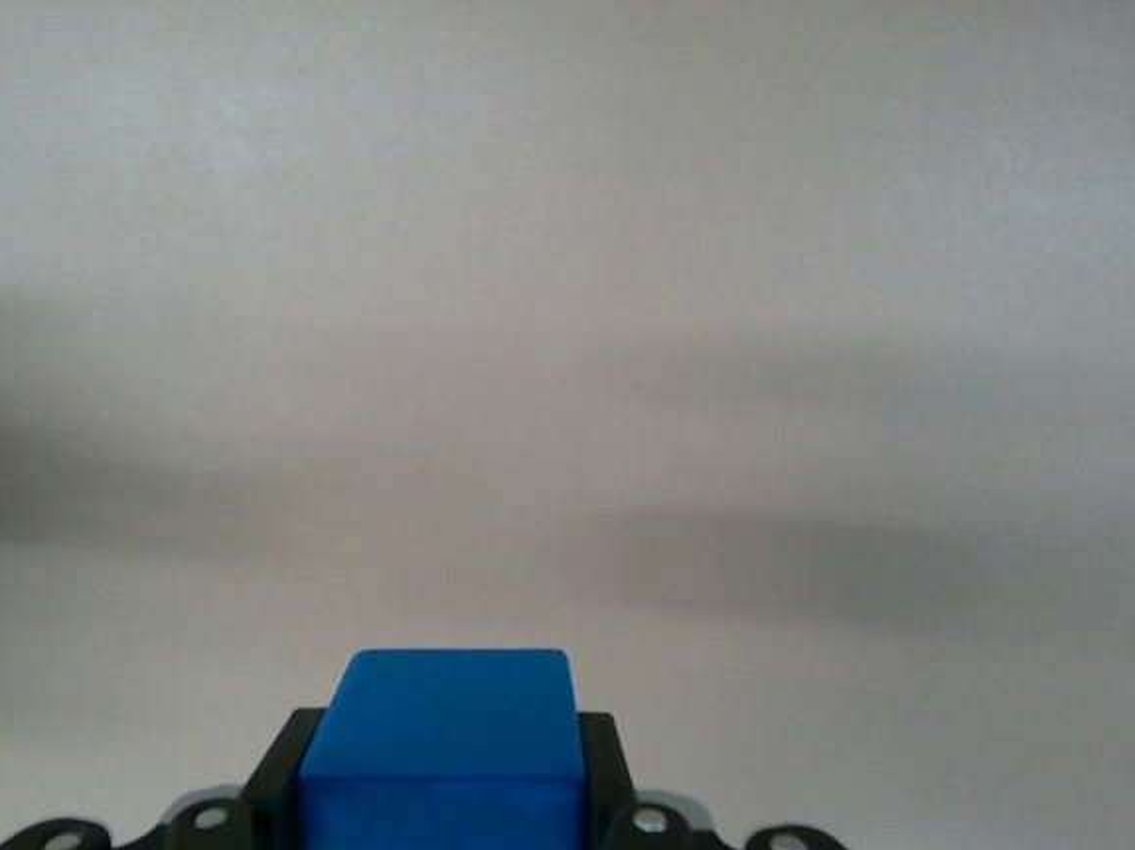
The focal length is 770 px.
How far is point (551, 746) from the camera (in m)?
0.133
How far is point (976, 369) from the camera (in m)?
0.371
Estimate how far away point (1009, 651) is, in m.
0.417
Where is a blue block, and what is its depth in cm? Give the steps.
Pixel: (445, 774)
Edge pixels: (302, 798), (583, 798)
Size in the image = 583 - 302 = 281 px
True size ~ 4.7 cm
Distance from the camera = focal length * true size / size in the image = 770 * 4.7 / 281 = 12.9 cm
